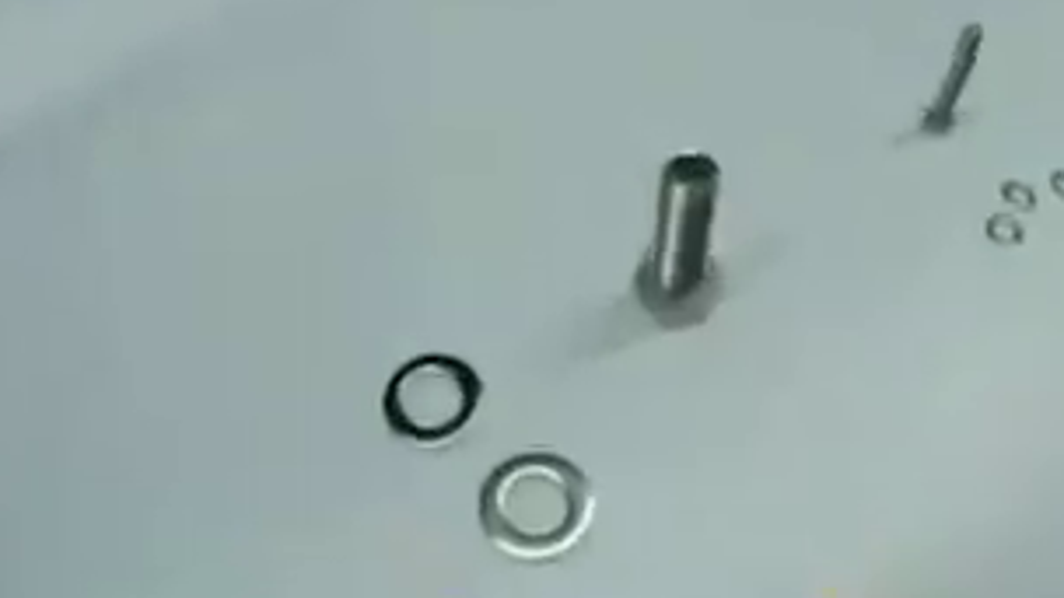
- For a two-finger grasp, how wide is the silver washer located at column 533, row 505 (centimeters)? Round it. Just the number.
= 4
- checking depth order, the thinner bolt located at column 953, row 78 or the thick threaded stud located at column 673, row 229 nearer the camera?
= thick threaded stud
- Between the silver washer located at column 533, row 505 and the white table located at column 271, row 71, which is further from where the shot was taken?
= white table
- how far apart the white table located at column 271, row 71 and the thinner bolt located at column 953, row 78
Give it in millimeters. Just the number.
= 349
